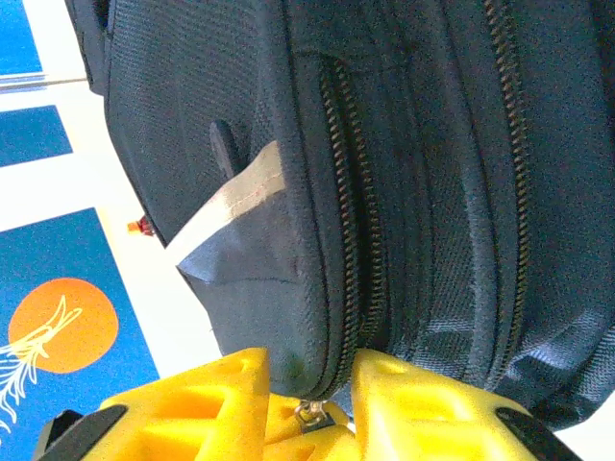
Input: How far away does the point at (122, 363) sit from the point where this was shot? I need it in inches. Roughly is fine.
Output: 26
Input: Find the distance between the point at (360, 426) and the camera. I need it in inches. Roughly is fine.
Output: 3
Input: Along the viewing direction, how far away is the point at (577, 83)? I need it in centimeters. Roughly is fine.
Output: 8
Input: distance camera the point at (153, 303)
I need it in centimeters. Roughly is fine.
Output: 71
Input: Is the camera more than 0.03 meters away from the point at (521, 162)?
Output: yep
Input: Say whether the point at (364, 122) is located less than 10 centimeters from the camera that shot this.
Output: yep
